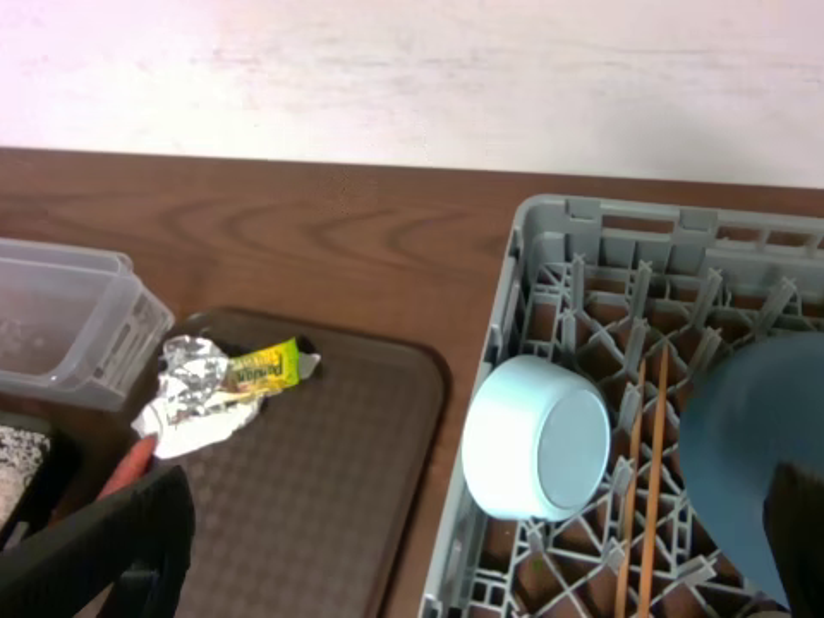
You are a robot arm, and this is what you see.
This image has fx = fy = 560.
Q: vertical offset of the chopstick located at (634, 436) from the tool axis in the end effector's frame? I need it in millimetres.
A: The gripper should go 209 millimetres down.
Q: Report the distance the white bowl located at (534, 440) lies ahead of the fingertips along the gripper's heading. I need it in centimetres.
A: 21.3 centimetres along the approach axis.
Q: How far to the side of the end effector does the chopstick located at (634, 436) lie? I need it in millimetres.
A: 120 millimetres right or so.
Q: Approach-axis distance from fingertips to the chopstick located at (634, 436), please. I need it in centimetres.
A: About 29.2 centimetres.
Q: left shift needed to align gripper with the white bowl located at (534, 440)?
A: no
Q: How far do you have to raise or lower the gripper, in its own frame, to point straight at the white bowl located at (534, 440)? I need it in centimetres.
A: It's 15.2 centimetres down in the gripper's frame.
